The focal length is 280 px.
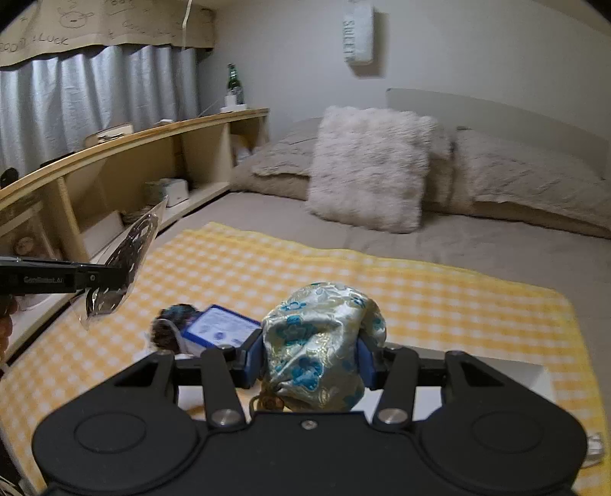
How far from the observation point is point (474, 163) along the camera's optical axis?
0.800 metres

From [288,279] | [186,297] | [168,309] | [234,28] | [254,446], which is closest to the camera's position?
[254,446]

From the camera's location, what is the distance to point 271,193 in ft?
3.293

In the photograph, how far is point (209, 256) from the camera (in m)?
0.653

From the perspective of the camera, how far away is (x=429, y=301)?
0.496m

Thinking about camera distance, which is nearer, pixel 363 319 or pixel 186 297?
pixel 363 319

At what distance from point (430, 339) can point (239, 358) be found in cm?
39.6

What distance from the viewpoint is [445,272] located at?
561mm

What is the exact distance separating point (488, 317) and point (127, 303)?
69.8 centimetres

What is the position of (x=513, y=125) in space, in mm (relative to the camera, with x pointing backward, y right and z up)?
(-879, 858, 597)

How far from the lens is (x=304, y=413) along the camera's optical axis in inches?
2.30

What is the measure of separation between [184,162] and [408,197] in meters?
0.947

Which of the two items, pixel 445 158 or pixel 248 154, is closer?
pixel 445 158

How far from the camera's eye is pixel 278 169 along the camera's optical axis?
946mm

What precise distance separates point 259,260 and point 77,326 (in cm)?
43.8

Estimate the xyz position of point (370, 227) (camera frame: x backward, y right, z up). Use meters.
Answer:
(-0.772, 0.160, 0.104)

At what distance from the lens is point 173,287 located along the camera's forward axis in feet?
1.799

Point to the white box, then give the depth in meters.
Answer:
(523, 375), 0.294 meters
